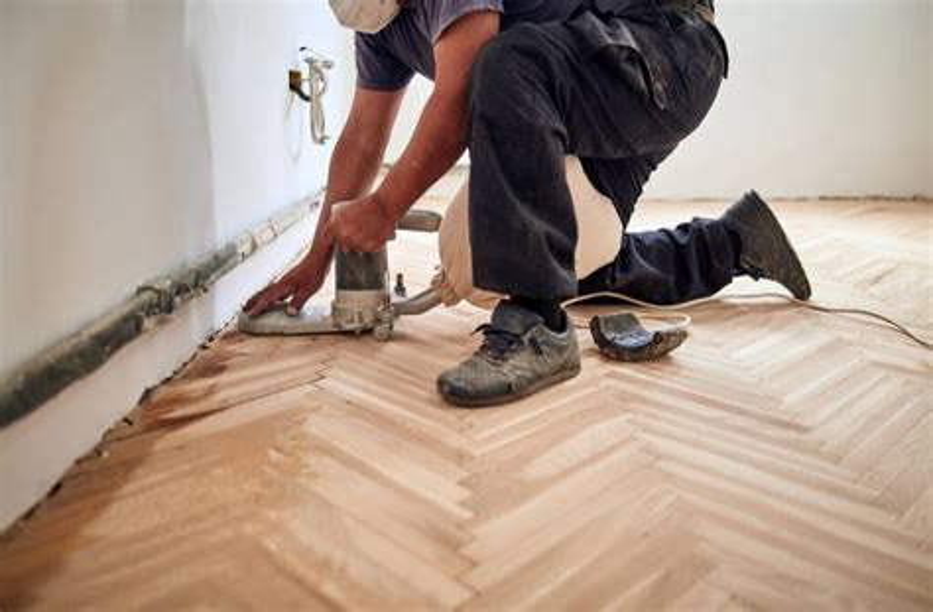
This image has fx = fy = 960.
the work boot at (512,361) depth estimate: 5.7 feet
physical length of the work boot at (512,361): 0.9 feet
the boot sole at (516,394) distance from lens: 5.6 feet
